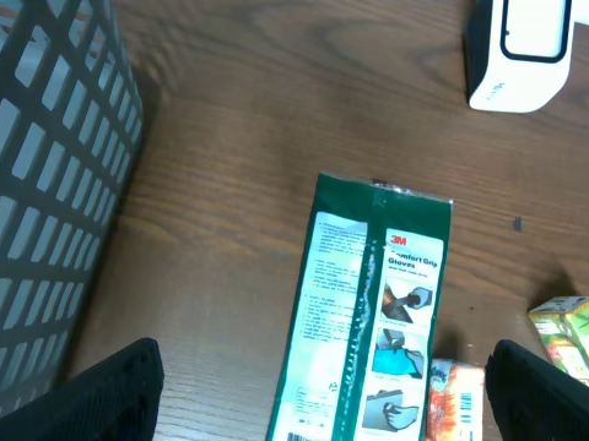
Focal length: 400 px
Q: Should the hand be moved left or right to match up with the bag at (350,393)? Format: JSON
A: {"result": "right"}
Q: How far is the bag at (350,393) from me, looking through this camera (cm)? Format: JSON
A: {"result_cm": 34.5}
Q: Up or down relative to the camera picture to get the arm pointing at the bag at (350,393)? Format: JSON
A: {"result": "down"}
